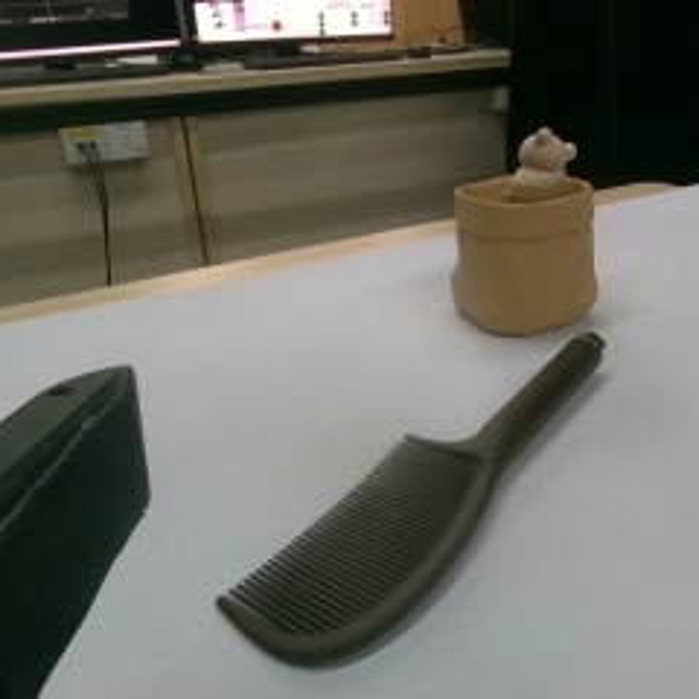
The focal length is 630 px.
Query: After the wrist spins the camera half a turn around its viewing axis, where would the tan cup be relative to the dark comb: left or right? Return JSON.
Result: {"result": "left"}
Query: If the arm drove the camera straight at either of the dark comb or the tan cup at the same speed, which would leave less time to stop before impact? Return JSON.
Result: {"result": "the dark comb"}
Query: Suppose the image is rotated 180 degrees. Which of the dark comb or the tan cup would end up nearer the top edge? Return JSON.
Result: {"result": "the dark comb"}
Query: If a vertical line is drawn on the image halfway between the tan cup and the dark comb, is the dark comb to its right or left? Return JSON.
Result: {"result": "left"}
